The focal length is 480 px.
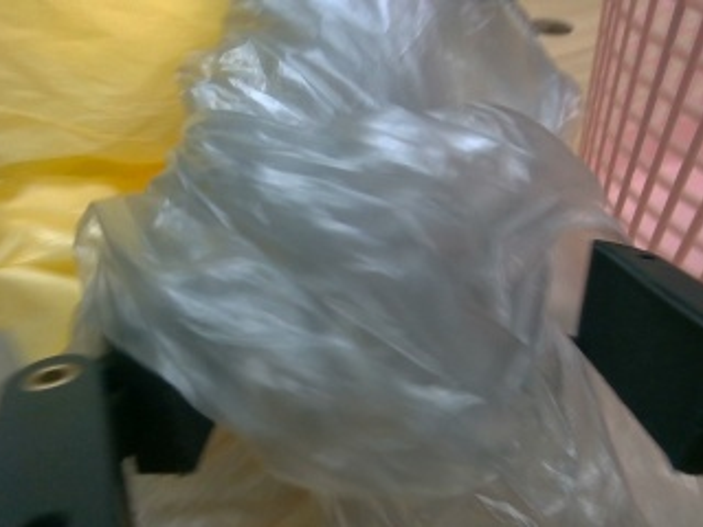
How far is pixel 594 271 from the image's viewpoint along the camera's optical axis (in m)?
0.089

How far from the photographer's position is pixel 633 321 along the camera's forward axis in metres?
0.081

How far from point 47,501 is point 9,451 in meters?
0.011

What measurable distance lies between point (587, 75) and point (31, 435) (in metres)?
0.457

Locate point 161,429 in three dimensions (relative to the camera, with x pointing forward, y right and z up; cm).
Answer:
(7.5, -2.9, -2.6)

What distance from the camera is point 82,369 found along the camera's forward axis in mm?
69

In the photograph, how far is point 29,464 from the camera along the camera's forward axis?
0.053 metres

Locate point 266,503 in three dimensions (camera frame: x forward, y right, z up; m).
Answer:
(0.168, -0.029, -0.084)

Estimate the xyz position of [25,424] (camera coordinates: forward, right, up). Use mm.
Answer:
(59, -39, -20)

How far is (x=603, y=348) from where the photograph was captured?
0.089 m

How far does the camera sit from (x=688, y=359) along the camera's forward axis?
0.226 ft

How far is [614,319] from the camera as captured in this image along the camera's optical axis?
8.5 centimetres

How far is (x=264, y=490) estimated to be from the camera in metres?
0.170

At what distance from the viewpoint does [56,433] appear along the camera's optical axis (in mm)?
58

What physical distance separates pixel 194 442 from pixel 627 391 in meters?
0.076
